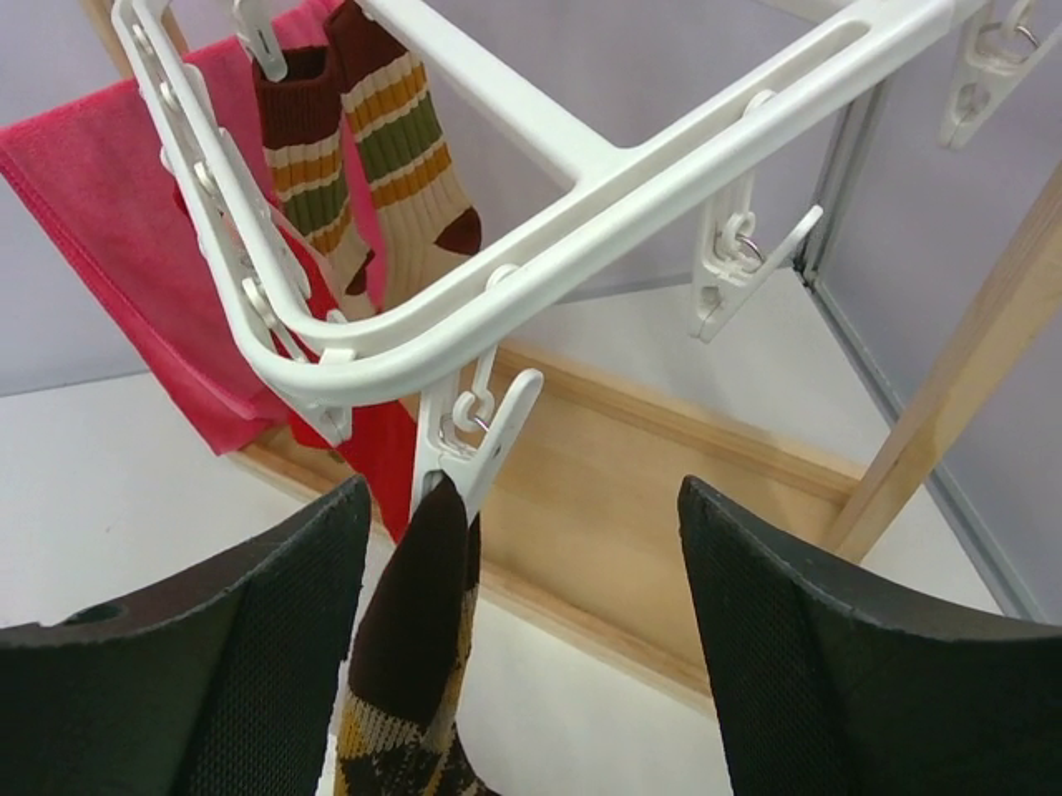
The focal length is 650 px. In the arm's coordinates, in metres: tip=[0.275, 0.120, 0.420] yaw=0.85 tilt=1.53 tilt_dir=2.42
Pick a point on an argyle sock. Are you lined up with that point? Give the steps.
Argyle sock: at (400, 747)
Spot straight below the gripper: (575, 775)
Error right in the image ≈ -0.031 m
Error up in the image ≈ -0.046 m, after correcting for the viewing angle (in raw pixels, the point is above the landing spot)
Image right, in the arm's axes = (cos(yaw), sin(yaw)) = (cos(0.85), sin(0.85)) = (0.660, 0.751)
Image up, in the arm's axes = (-sin(yaw), cos(yaw)) = (-0.751, 0.660)
Move = error right × image right + error up × image up = -0.031 × (0.660, 0.751) + (-0.046) × (-0.751, 0.660) = (0.014, -0.054) m
New position = tip + move = (0.275, 0.120) + (0.014, -0.054) = (0.289, 0.066) m
Length of the move = √(0.014² + (-0.054)²) = 0.056 m
Lined up (within 0.02 m)? 0.056 ≥ 0.02, so no
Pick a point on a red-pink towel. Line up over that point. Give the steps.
Red-pink towel: at (78, 161)
Spot straight below the gripper: (575, 775)
Error right in the image ≈ -0.277 m
Error up in the image ≈ 0.281 m
Image right, in the arm's axes = (cos(yaw), sin(yaw)) = (cos(0.85), sin(0.85)) = (0.660, 0.751)
Image up, in the arm's axes = (-sin(yaw), cos(yaw)) = (-0.751, 0.660)
Move = error right × image right + error up × image up = -0.277 × (0.660, 0.751) + 0.281 × (-0.751, 0.660) = (-0.394, -0.023) m
New position = tip + move = (0.275, 0.120) + (-0.394, -0.023) = (-0.119, 0.097) m
Length of the move = √((-0.394)² + (-0.023)²) = 0.395 m
Lined up to begin with (within 0.02 m)? 0.395 ≥ 0.02, so no
